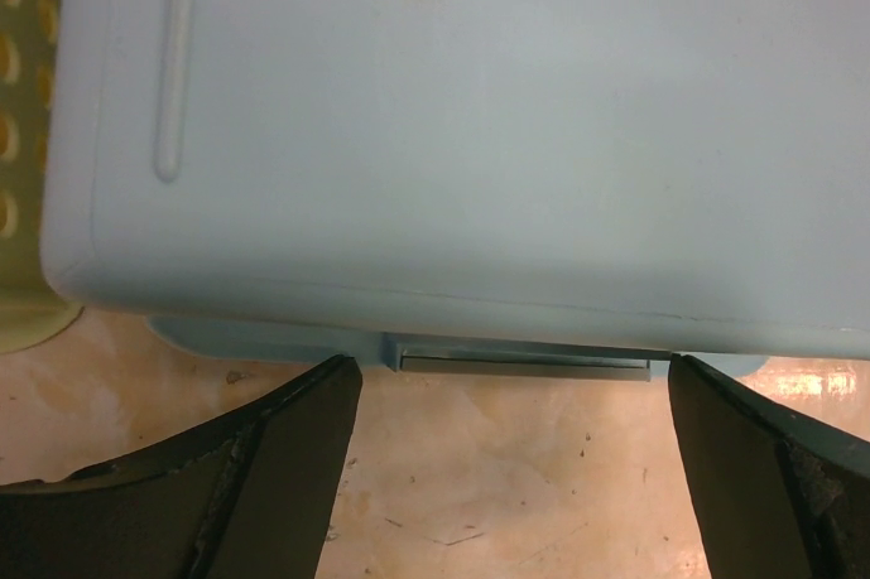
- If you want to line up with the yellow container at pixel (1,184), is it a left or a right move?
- Pretty sure it's left.
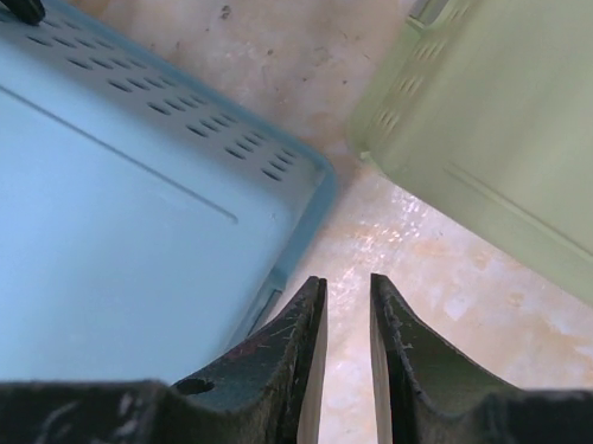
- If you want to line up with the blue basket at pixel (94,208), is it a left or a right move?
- Pretty sure it's left.
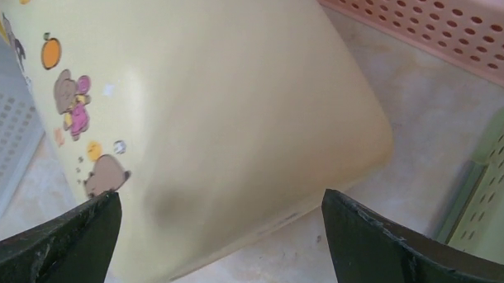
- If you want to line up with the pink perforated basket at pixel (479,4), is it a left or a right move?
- Pretty sure it's right.
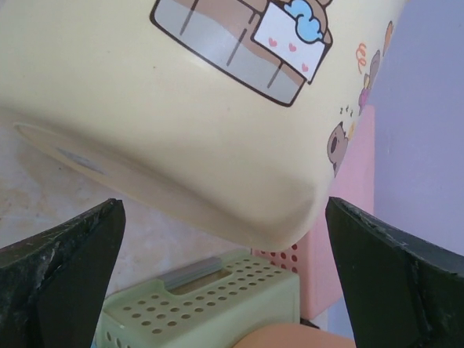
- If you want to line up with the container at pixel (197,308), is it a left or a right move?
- Pretty sure it's left.
